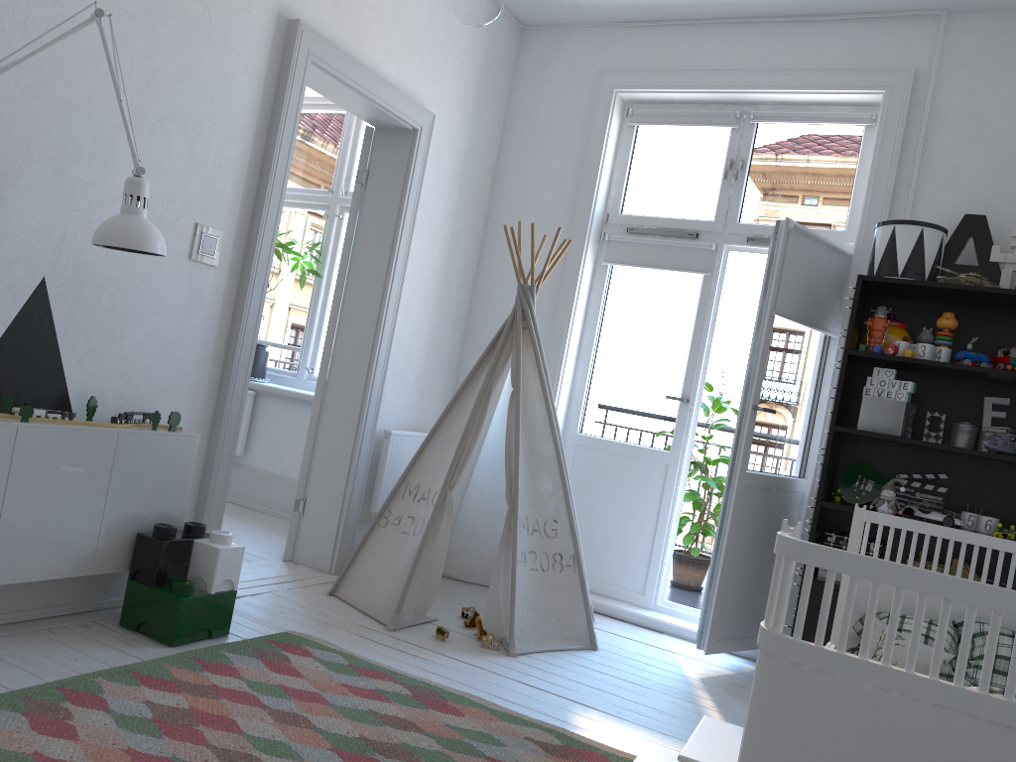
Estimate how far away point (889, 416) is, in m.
3.418
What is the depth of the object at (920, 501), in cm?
354.1
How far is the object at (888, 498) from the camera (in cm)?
334.6
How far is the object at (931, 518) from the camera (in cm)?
337.7
